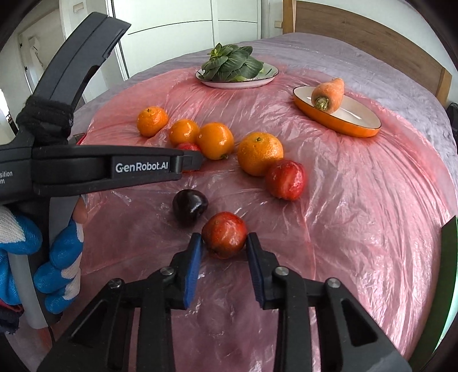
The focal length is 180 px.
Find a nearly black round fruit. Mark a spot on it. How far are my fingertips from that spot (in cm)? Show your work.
Where the fingertips would meet: pixel (225, 240), depth ~ 12.9 cm
Nearly black round fruit: pixel (189, 204), depth ~ 13.1 cm
Ahead = object depth - fingertip depth = 13.1 - 12.9 = 0.2 cm
Right of the fingertips ~ -2.6 cm
Down from the fingertips ~ -2.7 cm
Total distance = sqrt(ahead**2 + right**2 + down**2) = sqrt(0.2**2 + (-2.6)**2 + (-2.7)**2) = 3.8 cm
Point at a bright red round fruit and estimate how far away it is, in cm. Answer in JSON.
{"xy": [286, 177], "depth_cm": 12.8}
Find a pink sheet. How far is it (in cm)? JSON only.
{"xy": [366, 221], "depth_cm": 11.0}
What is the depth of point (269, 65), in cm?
34.9
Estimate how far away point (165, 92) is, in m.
0.267
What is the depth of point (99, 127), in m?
0.248
